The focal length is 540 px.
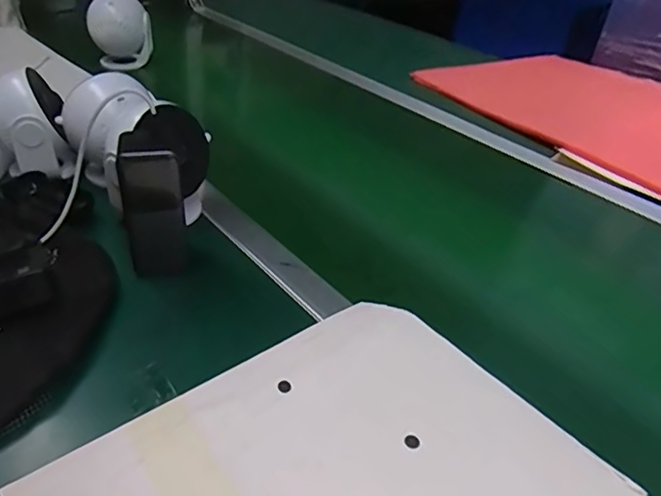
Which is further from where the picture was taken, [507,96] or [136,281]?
[507,96]

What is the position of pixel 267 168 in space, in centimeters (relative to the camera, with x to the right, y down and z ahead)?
(-23.4, -28.0, 192.0)

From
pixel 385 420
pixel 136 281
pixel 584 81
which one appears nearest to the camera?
pixel 385 420

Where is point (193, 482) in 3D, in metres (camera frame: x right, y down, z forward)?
(-0.092, 0.156, 0.345)

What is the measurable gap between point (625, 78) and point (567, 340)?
1.718ft

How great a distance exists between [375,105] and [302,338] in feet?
4.833

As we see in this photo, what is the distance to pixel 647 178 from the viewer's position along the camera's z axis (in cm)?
77.1

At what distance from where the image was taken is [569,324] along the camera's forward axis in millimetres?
1190

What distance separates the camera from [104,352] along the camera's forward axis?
0.426 metres

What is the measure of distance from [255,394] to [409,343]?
138 mm

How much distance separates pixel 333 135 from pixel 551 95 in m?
0.961

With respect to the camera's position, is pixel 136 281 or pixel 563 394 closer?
pixel 136 281

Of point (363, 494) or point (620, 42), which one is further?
point (620, 42)

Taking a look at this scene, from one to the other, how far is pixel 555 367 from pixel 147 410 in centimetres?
102.2

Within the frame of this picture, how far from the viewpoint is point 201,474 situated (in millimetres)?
350

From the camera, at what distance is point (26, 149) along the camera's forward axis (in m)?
0.601

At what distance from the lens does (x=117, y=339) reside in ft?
1.434

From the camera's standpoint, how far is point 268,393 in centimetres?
41.2

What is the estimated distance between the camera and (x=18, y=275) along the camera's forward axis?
434mm

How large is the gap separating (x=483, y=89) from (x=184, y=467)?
85.8 centimetres

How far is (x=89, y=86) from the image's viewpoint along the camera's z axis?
0.593 m

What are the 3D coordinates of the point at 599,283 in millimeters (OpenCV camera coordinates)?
(528, 73, 1161)

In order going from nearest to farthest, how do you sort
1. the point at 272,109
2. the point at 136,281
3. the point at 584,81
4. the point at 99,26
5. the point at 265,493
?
the point at 265,493, the point at 136,281, the point at 99,26, the point at 584,81, the point at 272,109
